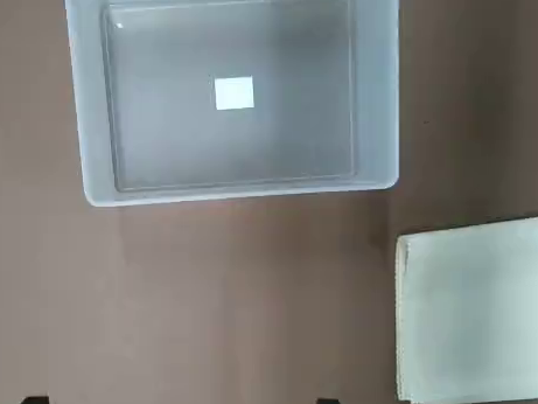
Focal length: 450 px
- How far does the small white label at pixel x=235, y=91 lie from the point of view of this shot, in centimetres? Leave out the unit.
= 54.2
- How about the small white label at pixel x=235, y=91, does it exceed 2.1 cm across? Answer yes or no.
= yes
